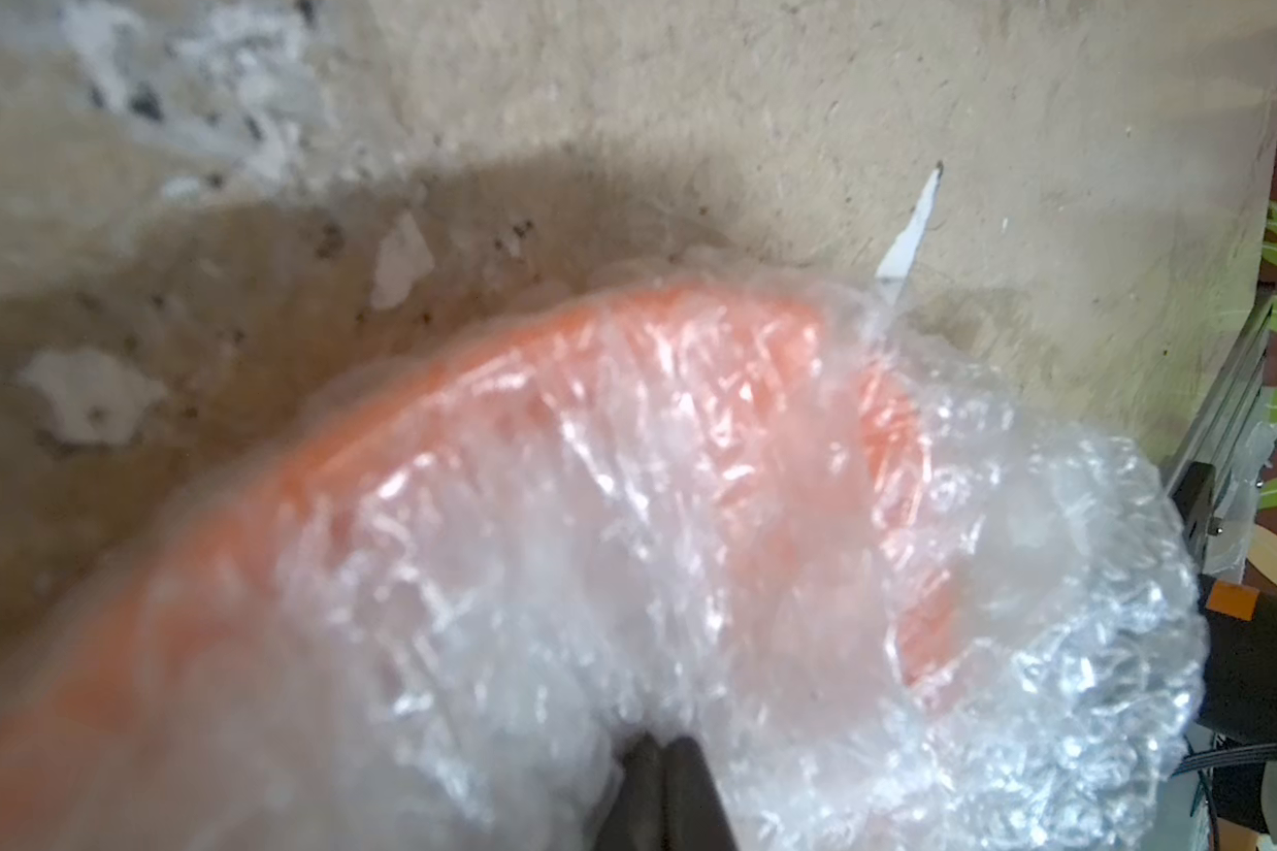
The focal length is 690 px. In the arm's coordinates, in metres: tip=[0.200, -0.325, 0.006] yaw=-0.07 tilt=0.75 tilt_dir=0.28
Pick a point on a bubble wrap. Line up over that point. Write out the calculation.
Bubble wrap: at (691, 506)
Where the gripper would land: (617, 745)
Offset right in the image ≈ 0.004 m
Offset up in the image ≈ 0.036 m
Image right, in the arm's axes = (cos(yaw), sin(yaw)) = (cos(-0.07), sin(-0.07)) = (0.998, -0.070)
Image up, in the arm's axes = (-sin(yaw), cos(yaw)) = (0.070, 0.998)
Move = offset right × image right + offset up × image up = 0.004 × (0.998, -0.070) + 0.036 × (0.070, 0.998) = (0.007, 0.036) m
New position = tip + move = (0.200, -0.325) + (0.007, 0.036) = (0.207, -0.289) m
Distance to move = √(0.007² + 0.036²) = 0.037 m
Lined up already (within 0.02 m)? 0.037 ≥ 0.02, so no
